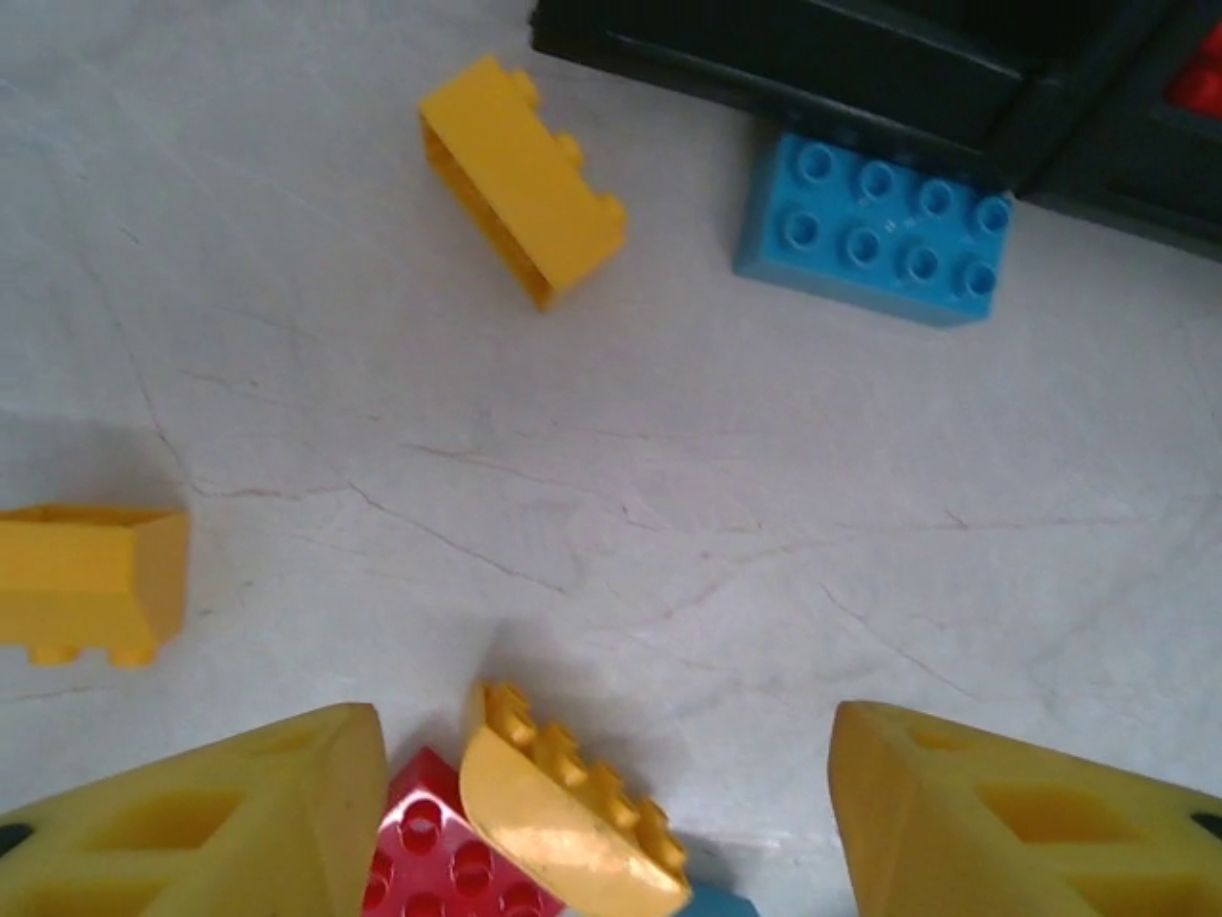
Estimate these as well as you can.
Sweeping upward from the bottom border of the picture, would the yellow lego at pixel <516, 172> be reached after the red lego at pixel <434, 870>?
Yes
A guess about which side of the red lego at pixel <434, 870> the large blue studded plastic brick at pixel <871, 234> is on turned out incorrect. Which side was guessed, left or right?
Left
